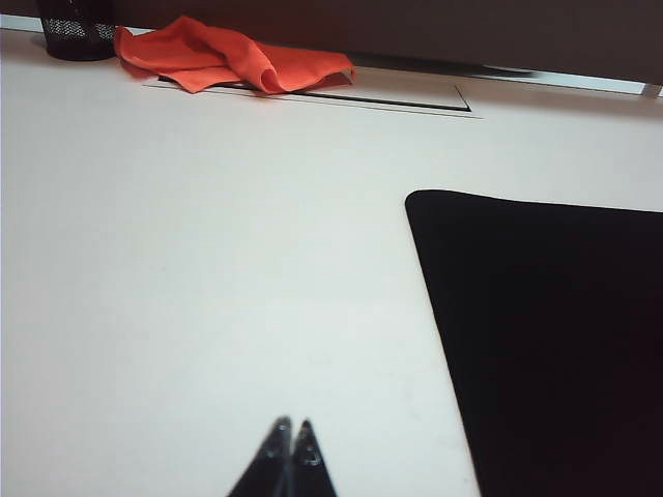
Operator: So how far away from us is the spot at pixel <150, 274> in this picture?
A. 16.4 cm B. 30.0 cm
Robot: B
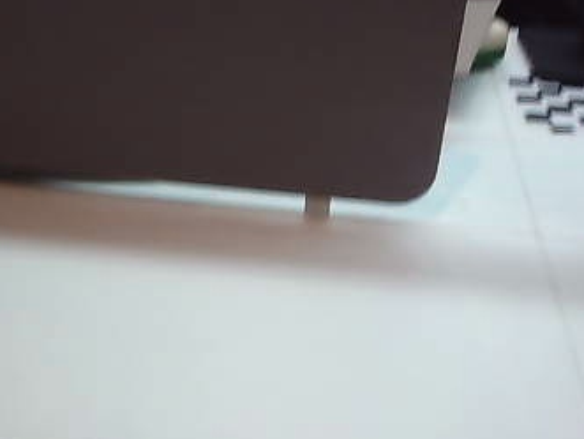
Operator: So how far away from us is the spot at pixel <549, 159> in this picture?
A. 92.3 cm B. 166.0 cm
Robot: A
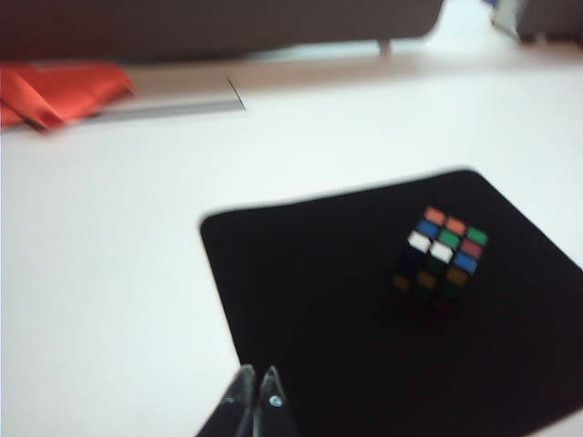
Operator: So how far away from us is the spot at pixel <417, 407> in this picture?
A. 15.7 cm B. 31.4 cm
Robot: B
